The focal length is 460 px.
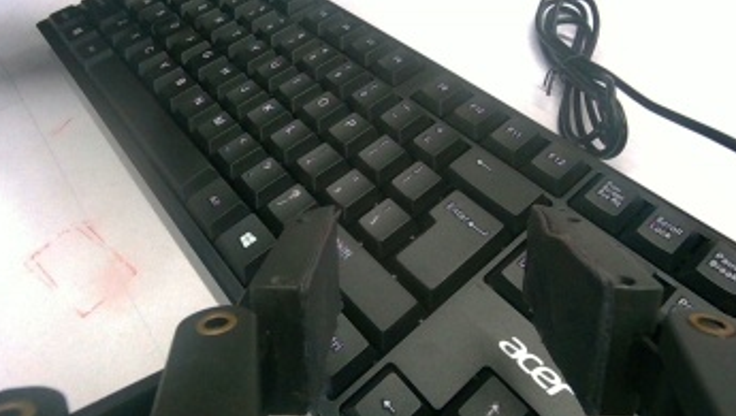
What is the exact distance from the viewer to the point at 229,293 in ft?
0.497

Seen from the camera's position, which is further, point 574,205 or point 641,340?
point 574,205

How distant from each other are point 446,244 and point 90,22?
24.8 cm

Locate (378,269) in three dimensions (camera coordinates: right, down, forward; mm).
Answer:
(4, 19, 143)

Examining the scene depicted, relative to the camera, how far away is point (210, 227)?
0.539 feet

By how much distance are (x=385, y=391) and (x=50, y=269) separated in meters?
0.145

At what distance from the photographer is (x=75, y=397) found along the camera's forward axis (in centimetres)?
15.0

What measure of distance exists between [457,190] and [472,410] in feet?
0.231

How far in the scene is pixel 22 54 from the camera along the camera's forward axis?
28.6 cm

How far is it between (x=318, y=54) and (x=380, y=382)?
0.494 feet

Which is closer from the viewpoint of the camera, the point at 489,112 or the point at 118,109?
the point at 489,112

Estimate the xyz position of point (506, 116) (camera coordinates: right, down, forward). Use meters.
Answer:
(0.054, -0.036, 0.179)

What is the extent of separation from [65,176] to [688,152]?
272 millimetres

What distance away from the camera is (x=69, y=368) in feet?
0.516

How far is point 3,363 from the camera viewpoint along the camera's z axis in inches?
6.34

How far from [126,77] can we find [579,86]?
0.210 metres

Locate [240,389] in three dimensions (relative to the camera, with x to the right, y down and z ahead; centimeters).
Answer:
(-1.6, 2.2, 5.7)

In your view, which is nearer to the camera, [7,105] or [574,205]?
[574,205]

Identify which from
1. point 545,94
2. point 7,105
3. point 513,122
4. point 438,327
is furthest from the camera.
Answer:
point 7,105

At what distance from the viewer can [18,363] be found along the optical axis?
0.160 meters

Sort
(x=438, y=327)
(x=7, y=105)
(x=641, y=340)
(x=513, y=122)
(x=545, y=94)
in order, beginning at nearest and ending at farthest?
(x=641, y=340)
(x=438, y=327)
(x=513, y=122)
(x=545, y=94)
(x=7, y=105)

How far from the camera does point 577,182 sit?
0.515 feet

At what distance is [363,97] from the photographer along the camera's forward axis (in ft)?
0.628
